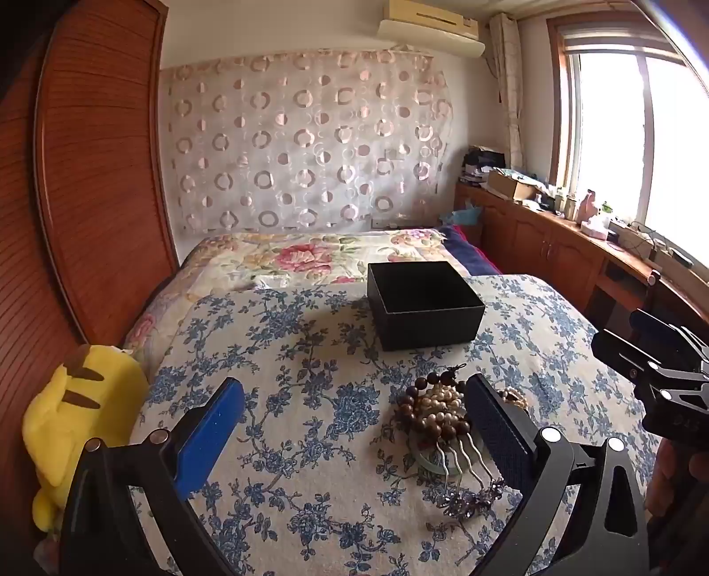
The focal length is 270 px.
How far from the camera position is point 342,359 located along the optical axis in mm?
317

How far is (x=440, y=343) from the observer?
0.332m

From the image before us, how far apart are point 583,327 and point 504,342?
0.645 ft

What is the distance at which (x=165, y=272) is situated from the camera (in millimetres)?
1061

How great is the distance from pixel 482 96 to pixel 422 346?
2549 millimetres

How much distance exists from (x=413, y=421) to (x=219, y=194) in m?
2.201

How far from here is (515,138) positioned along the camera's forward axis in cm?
160.7

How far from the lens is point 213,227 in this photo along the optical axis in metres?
1.986

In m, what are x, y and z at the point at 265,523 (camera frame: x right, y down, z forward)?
(-0.070, 0.175, 0.153)

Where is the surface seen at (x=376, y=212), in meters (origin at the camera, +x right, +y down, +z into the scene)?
(0.186, -0.749, 2.188)

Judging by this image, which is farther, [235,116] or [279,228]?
[279,228]

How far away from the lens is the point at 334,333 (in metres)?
0.356

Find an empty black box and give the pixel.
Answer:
(423, 303)

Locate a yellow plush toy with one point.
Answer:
(75,425)

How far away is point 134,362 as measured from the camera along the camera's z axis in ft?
1.482

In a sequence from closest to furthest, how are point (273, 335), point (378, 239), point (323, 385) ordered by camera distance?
point (323, 385) → point (273, 335) → point (378, 239)

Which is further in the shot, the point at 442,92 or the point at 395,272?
the point at 442,92

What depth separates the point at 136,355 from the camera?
56.1cm

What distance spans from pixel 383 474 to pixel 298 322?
0.235 metres

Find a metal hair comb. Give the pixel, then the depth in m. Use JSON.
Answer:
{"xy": [461, 465], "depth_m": 0.199}
